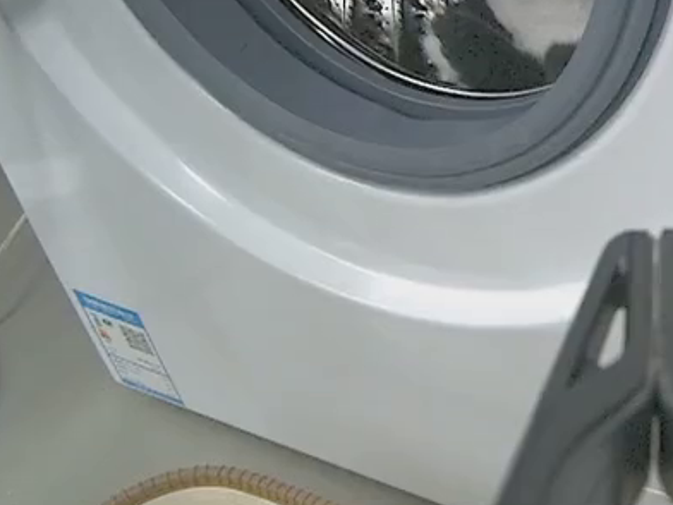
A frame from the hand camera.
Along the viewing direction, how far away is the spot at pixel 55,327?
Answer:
95.1 cm
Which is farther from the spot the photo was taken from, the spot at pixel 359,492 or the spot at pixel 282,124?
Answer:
The spot at pixel 359,492
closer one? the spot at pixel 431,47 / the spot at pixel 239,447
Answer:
The spot at pixel 431,47
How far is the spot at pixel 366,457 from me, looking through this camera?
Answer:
66.4 cm
